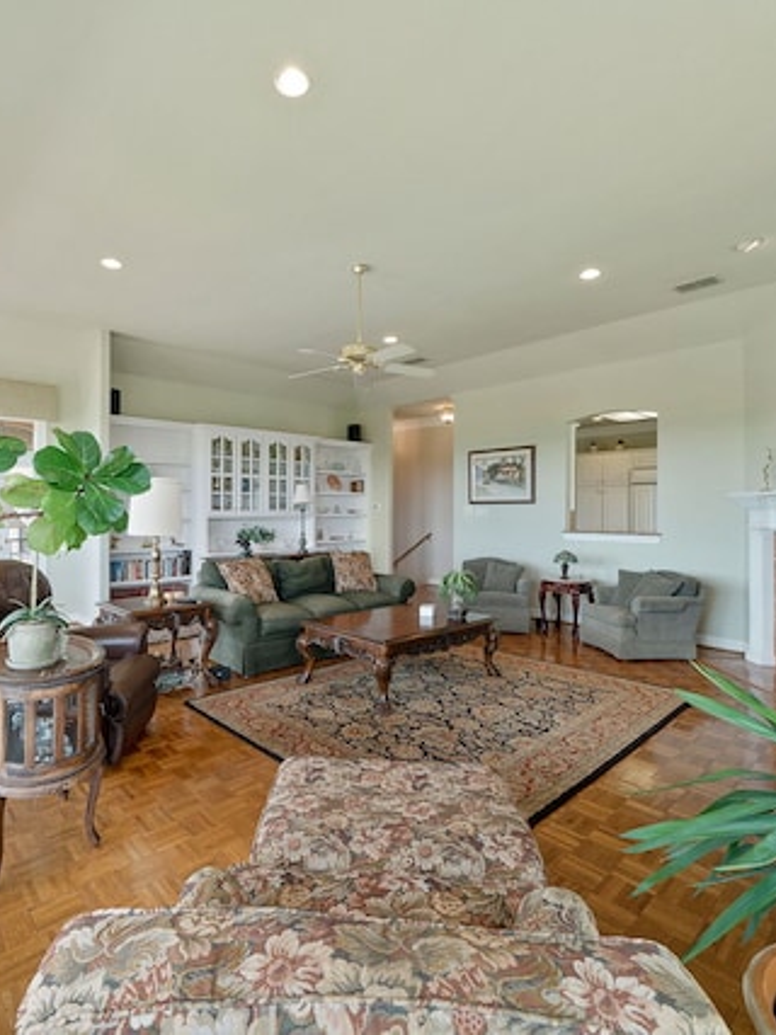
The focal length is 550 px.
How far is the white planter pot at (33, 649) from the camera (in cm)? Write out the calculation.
Opposite edges: (5, 644), (63, 644)
Physical span ≈ 18.7 cm
Span in the image = 63 − 5 = 58 px
Distance from the camera = focal length × physical span ÷ span in the image = 550 × 18.7 ÷ 58 = 177.3 cm
